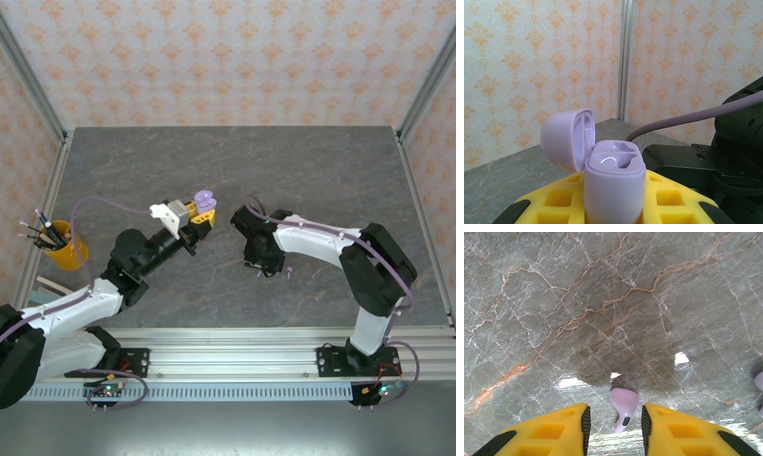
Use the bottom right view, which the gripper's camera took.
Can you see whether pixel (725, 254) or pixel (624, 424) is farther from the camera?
pixel (624, 424)

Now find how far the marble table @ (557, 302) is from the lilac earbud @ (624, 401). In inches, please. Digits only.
2.5

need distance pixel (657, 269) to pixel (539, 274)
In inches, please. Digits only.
2.2

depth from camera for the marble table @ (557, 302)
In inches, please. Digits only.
3.6

